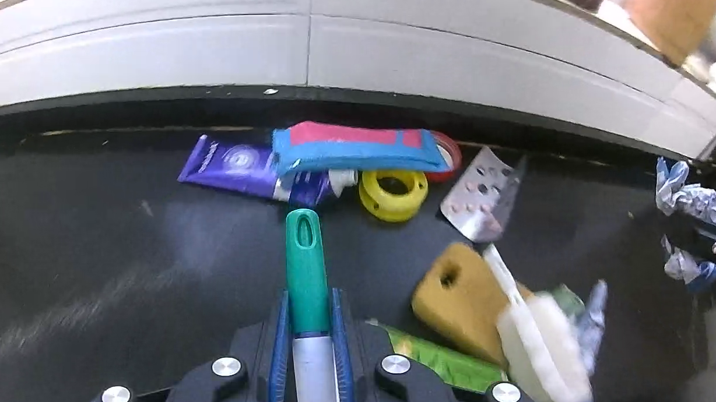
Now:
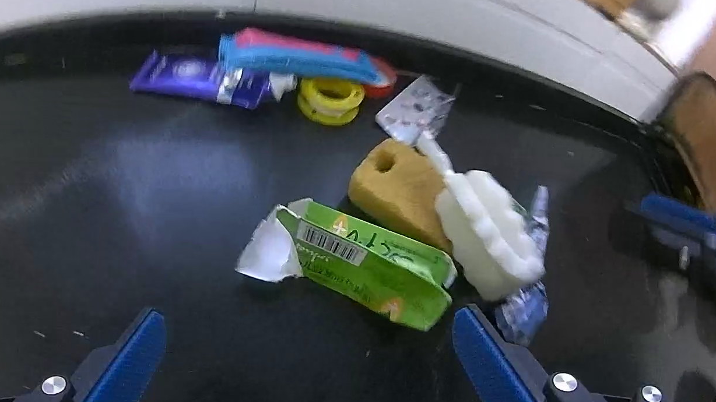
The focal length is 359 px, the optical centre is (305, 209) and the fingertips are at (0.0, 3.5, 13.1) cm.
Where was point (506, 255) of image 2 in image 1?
[559, 390]
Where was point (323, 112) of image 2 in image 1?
[386, 207]
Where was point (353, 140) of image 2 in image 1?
[417, 237]
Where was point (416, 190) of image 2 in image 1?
[478, 305]
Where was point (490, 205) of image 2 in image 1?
[549, 338]
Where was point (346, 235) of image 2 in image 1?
[409, 359]
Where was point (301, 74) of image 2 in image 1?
[362, 169]
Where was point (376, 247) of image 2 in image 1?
[437, 367]
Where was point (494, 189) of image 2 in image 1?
[555, 318]
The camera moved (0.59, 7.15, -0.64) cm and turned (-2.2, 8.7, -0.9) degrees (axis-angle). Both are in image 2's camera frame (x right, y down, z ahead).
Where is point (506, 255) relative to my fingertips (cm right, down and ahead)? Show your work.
In image 1: (559, 390)
Lens distortion: too large to triangulate
Estimated depth ≈ 17.7 cm
Right of the camera ≈ 11.3 cm
Down from the camera ≈ 2.6 cm
From the fingertips = (right, down, depth) - fingertips = (11.3, 2.6, 17.7) - (0.0, 3.5, 13.1) = (11.3, -0.9, 4.6) cm
If I closed now, would that point be between the fingertips? no
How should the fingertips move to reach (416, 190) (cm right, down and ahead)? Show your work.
In image 1: (478, 305)
Lens distortion: too large to triangulate
Estimated depth ≈ 24.1 cm
Right of the camera ≈ 7.7 cm
Down from the camera ≈ -1.3 cm
From the fingertips = (right, down, depth) - fingertips = (7.7, -1.3, 24.1) - (0.0, 3.5, 13.1) = (7.7, -4.8, 11.0) cm
If I closed now, would that point be between the fingertips? no
